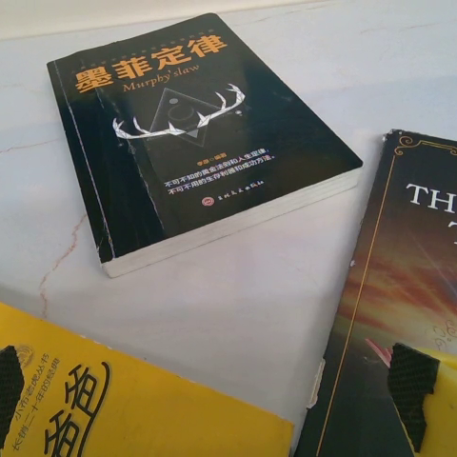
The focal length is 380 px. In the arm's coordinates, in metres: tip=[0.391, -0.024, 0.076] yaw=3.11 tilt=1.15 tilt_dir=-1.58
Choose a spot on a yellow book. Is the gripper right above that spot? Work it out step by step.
Yellow book: at (82, 400)
Spot straight below the gripper: (211, 413)
Offset right in the picture: about -0.046 m
Offset up in the picture: about 0.006 m
Picture right, in the arm's axes = (cos(yaw), sin(yaw)) = (cos(3.11), sin(3.11)) = (-1.000, 0.032)
Picture up, in the arm's axes = (-sin(yaw), cos(yaw)) = (-0.032, -1.000)
Move = offset right * picture right + offset up * picture up = -0.046 * (-1.000, 0.032) + 0.006 * (-0.032, -1.000) = (0.046, -0.007) m
Goal = tip + move = (0.391, -0.024) + (0.046, -0.007) = (0.437, -0.031) m
Length of the move = sqrt(0.046^2 + (-0.007)^2) = 0.047 m
Lined up (within 0.02 m)? 0.047 >= 0.02, so no
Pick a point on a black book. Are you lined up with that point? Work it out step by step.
Black book: at (196, 133)
Spot straight below the gripper: (211, 413)
Offset right in the picture: about -0.004 m
Offset up in the picture: about 0.156 m
Picture right, in the arm's axes = (cos(yaw), sin(yaw)) = (cos(3.11), sin(3.11)) = (-1.000, 0.032)
Picture up, in the arm's axes = (-sin(yaw), cos(yaw)) = (-0.032, -1.000)
Move = offset right * picture right + offset up * picture up = -0.004 * (-1.000, 0.032) + 0.156 * (-0.032, -1.000) = (-0.001, -0.156) m
Goal = tip + move = (0.391, -0.024) + (-0.001, -0.156) = (0.390, -0.180) m
Length of the move = sqrt((-0.001)^2 + (-0.156)^2) = 0.156 m
Lined up (within 0.02 m)? 0.156 >= 0.02, so no
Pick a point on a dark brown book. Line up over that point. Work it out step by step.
Dark brown book: at (425, 286)
Spot straight below the gripper: (211, 413)
Offset right in the picture: about 0.093 m
Offset up in the picture: about 0.049 m
Picture right, in the arm's axes = (cos(yaw), sin(yaw)) = (cos(3.11), sin(3.11)) = (-1.000, 0.032)
Picture up, in the arm's axes = (-sin(yaw), cos(yaw)) = (-0.032, -1.000)
Move = offset right * picture right + offset up * picture up = 0.093 * (-1.000, 0.032) + 0.049 * (-0.032, -1.000) = (-0.095, -0.046) m
Goal = tip + move = (0.391, -0.024) + (-0.095, -0.046) = (0.296, -0.070) m
Length of the move = sqrt((-0.095)^2 + (-0.046)^2) = 0.106 m
Lined up before moving (within 0.02 m)? 0.106 >= 0.02, so no
